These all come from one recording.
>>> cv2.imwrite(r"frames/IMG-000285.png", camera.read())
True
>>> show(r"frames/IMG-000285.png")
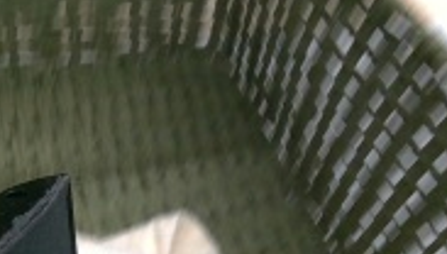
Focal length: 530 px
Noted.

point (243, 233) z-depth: 9.5 in
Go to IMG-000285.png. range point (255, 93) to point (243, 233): 3.2 in
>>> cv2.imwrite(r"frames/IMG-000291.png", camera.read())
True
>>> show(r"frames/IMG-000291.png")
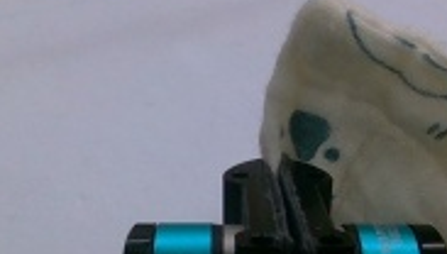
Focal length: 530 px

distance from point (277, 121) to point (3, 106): 5.3 in
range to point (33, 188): 7.7 in
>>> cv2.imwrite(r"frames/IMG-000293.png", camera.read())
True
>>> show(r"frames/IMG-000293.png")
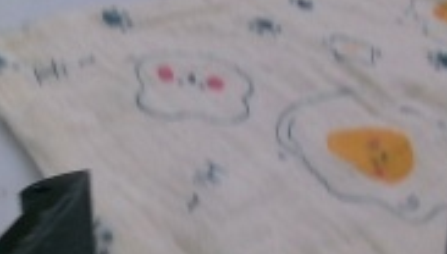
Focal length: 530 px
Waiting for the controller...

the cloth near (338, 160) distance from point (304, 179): 0.9 in
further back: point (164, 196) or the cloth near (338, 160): The cloth near (338, 160)
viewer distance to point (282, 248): 7.1 in
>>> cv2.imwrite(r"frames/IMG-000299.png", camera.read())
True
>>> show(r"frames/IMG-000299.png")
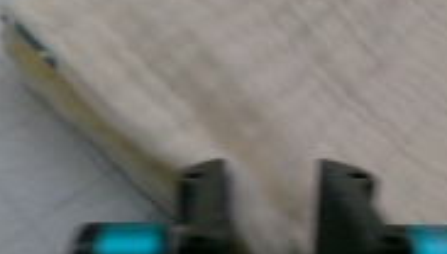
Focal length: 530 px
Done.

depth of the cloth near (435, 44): 6.3 in
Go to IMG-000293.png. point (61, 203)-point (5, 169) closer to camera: Point (61, 203)
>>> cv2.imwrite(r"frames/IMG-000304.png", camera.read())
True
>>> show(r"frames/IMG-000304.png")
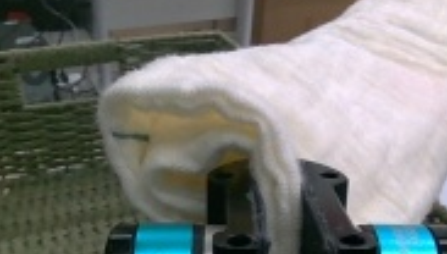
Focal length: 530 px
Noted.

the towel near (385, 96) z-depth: 7.9 in
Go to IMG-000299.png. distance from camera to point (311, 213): 4.0 in
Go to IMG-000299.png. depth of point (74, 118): 4.8 in
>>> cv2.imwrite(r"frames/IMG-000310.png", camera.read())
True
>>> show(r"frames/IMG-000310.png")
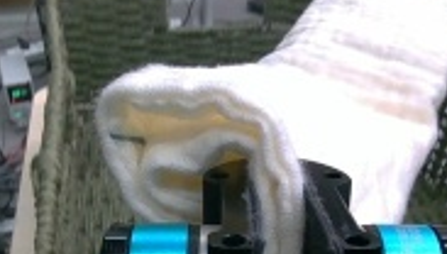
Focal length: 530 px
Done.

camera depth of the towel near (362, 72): 8.2 in
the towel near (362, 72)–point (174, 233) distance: 5.6 in
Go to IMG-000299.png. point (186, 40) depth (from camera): 5.0 in
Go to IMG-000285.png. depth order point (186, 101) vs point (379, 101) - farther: Point (186, 101)
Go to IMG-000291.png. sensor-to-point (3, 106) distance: 8.9 in
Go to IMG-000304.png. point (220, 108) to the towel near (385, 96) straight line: 4.1 in
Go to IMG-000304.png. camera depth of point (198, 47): 18.3 in
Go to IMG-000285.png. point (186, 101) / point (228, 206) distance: 2.8 in
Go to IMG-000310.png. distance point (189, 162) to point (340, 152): 2.6 in
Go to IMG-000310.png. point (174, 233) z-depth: 3.4 in
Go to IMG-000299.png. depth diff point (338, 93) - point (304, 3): -1.0 in
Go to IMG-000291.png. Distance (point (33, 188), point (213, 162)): 2.9 in
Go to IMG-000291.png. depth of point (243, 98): 10.4 in
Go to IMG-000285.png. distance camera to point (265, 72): 10.9 in
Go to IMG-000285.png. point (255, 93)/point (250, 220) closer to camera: Point (250, 220)
